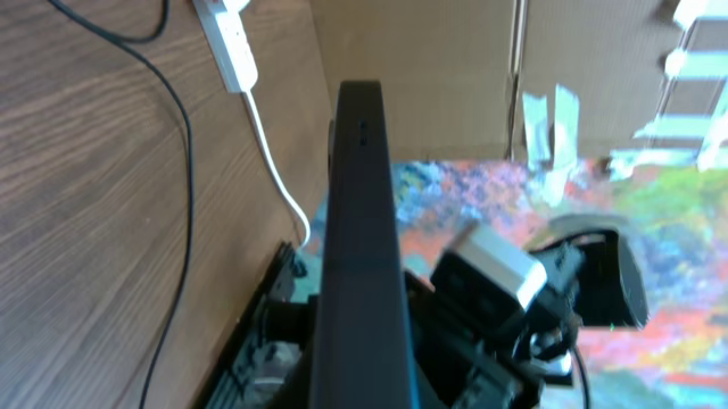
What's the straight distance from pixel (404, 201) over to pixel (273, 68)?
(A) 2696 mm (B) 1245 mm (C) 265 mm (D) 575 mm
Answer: D
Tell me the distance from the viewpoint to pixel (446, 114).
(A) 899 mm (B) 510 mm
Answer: A
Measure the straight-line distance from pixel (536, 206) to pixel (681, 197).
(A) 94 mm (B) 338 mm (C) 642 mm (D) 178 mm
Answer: B
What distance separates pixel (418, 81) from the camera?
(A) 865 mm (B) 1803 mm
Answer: A
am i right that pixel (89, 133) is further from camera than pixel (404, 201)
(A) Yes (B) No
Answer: B
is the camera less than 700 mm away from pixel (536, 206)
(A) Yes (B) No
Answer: B
